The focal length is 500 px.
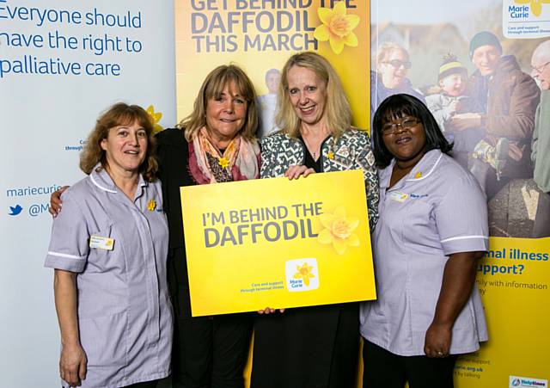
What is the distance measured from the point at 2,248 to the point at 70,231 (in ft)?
3.17

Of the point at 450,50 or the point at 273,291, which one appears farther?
the point at 450,50

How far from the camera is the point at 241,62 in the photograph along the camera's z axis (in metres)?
2.87

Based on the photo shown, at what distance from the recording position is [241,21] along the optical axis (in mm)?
2854

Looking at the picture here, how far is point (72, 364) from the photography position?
1.96 meters

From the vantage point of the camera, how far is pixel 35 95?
2697 millimetres

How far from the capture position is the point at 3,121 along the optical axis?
262 centimetres

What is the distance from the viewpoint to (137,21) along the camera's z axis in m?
2.95

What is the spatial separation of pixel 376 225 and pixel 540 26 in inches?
56.9

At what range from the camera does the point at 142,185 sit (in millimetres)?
2146

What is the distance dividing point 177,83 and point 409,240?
158 centimetres

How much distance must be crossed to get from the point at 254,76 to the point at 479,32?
4.09ft

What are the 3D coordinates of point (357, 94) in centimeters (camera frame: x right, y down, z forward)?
(46, -56, 282)

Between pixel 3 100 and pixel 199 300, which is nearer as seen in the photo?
pixel 199 300

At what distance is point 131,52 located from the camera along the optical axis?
2.95 m

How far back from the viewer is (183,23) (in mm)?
2838

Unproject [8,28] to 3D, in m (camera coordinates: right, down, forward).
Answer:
(-1.39, -0.86, 2.61)

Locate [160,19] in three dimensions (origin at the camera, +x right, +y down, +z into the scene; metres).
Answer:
(-0.69, -1.04, 3.01)

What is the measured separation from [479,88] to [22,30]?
2.46 meters

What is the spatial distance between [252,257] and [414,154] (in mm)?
820
